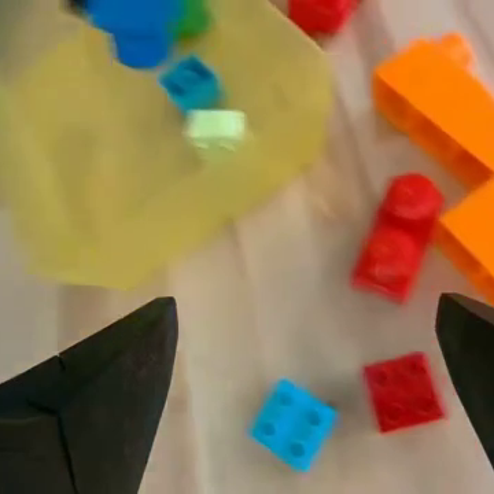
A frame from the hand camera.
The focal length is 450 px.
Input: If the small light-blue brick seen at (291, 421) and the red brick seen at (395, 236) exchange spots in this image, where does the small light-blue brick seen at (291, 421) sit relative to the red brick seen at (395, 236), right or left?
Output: right
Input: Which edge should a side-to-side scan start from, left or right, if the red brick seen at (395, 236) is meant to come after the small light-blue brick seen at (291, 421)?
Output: left
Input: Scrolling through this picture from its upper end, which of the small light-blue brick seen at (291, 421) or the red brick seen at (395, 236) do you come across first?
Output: the red brick
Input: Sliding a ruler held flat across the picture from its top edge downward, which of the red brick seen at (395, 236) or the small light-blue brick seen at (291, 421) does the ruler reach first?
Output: the red brick
